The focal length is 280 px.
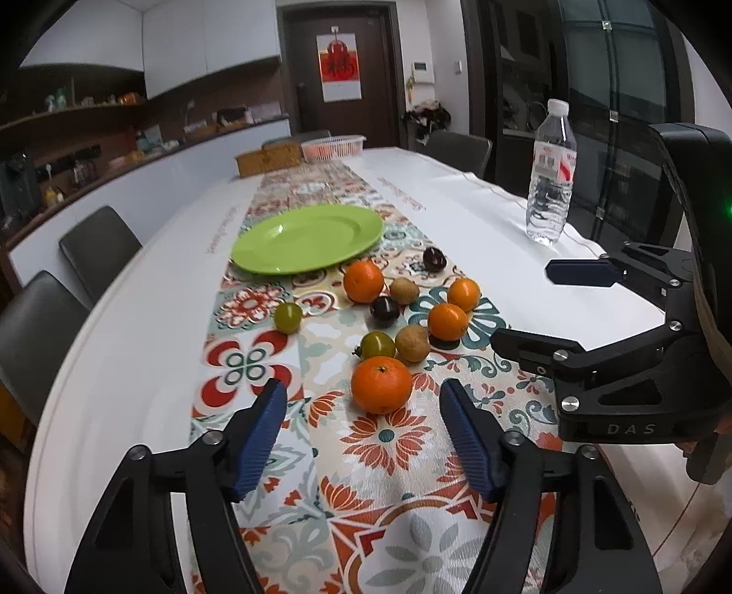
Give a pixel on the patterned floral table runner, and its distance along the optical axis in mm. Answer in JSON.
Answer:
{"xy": [389, 516], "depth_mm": 130}

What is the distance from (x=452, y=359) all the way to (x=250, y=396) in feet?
0.542

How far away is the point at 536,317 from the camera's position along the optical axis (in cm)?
24.2

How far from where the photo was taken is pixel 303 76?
67.43 inches

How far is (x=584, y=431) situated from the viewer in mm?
73

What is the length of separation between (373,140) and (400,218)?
225.1 centimetres

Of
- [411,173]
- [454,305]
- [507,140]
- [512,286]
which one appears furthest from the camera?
[507,140]

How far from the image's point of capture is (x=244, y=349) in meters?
0.244

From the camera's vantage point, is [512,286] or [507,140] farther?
[507,140]

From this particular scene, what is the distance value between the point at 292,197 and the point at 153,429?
22.56 inches

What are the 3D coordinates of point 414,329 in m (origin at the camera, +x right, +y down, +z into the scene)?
(0.039, 0.014, 0.212)

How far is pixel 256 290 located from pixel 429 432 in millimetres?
249

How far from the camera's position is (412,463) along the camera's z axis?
0.155m

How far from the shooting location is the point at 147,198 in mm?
1143

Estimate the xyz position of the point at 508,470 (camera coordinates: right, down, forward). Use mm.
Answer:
(42, 46, 63)

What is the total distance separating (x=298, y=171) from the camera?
34.49 inches

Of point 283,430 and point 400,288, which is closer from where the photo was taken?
point 283,430

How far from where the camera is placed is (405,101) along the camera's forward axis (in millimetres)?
1882
